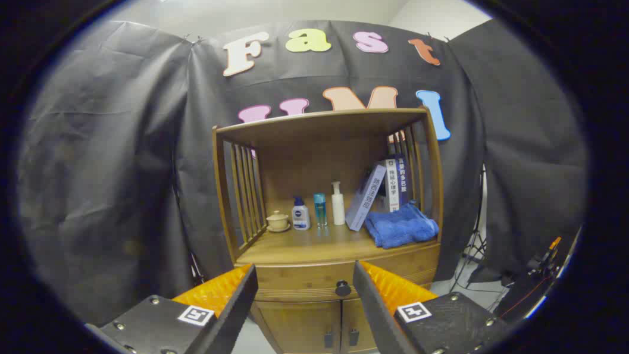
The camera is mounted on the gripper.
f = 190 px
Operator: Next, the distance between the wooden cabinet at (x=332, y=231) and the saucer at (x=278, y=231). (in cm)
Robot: 19.5
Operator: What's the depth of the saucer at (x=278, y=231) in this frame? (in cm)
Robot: 67.5
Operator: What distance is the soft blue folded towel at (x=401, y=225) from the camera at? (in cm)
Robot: 44.4
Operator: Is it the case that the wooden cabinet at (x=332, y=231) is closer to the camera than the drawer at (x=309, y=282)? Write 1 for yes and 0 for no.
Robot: 0
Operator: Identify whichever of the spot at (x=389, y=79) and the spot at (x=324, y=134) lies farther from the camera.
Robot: spot at (x=389, y=79)
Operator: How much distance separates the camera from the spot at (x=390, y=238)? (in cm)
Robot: 41.9
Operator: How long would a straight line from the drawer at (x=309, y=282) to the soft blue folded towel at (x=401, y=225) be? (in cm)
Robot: 28.4
